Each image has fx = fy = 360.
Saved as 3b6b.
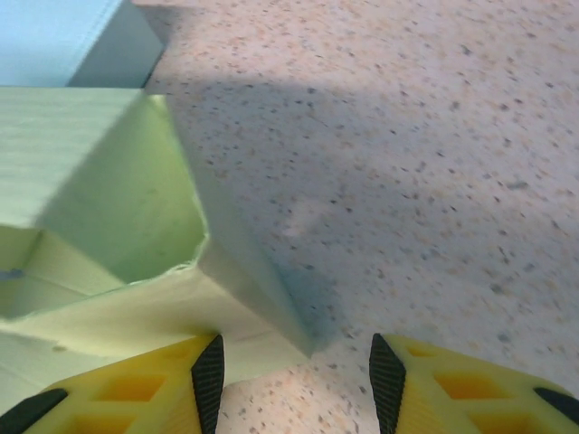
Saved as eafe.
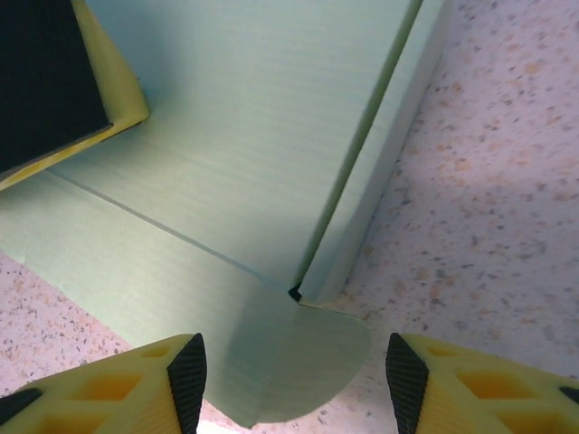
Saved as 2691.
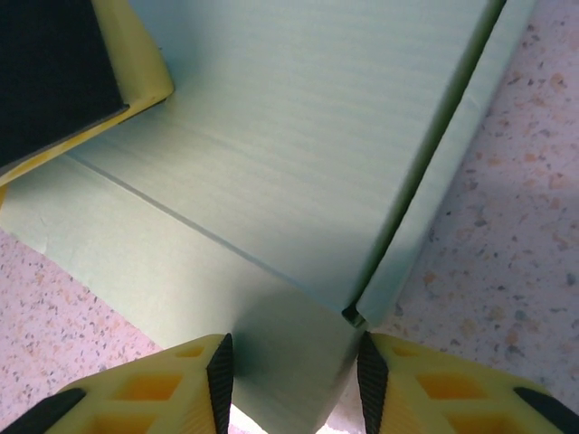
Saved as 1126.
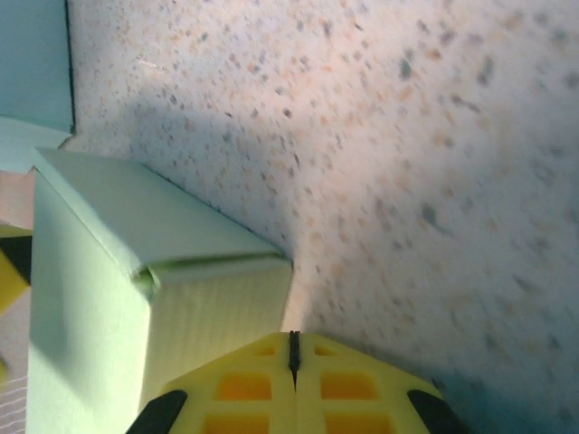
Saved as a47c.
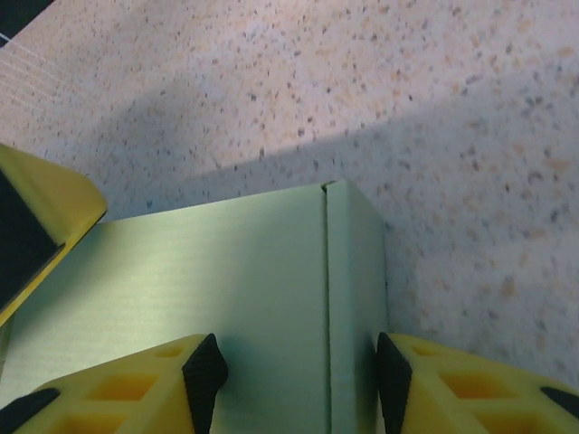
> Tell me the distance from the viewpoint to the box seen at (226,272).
10.0 centimetres
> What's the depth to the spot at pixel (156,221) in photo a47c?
11.6 centimetres
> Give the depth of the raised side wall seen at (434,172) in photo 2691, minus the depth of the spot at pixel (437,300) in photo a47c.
-2.3 centimetres
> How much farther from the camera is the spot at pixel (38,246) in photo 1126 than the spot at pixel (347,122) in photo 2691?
3.9 centimetres
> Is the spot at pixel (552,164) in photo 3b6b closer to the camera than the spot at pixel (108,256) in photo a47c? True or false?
false
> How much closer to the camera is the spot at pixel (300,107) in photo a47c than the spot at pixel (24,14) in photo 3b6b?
6.4 centimetres
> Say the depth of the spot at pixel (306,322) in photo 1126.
9.6 centimetres
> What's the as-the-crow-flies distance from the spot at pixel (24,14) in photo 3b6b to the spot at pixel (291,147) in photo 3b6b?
19.2 centimetres
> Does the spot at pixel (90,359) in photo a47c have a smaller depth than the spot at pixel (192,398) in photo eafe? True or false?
false
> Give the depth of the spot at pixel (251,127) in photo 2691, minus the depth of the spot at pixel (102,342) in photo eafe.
-6.3 centimetres
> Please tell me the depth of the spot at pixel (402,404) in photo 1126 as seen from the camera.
5.8 centimetres
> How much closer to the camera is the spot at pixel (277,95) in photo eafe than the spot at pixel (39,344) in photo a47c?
2.1 centimetres
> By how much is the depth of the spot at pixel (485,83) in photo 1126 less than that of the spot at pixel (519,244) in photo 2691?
3.6 centimetres
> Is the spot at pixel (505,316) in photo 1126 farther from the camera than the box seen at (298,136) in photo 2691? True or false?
false
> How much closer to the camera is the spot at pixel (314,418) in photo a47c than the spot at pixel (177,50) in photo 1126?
5.6 centimetres
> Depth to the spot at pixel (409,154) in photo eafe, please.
13.1 centimetres
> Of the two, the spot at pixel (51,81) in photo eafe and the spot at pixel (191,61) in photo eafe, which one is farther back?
the spot at pixel (191,61) in photo eafe
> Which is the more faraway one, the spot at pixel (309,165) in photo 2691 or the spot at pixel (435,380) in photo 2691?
the spot at pixel (309,165) in photo 2691
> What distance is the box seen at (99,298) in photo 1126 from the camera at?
8.8 centimetres
